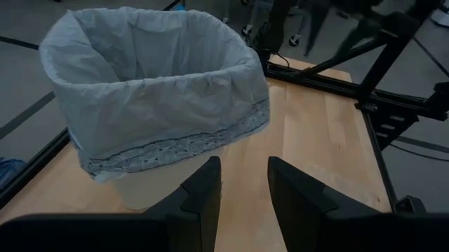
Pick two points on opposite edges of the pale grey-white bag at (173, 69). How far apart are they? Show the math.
True span ≈ 21.6 cm
Edge pixels: (60, 107), (245, 45)
Span in the image = √((245 − 60)² + (107 − 45)²) = 195 px
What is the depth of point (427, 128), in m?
2.043
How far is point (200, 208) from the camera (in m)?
0.061
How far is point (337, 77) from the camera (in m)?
0.857
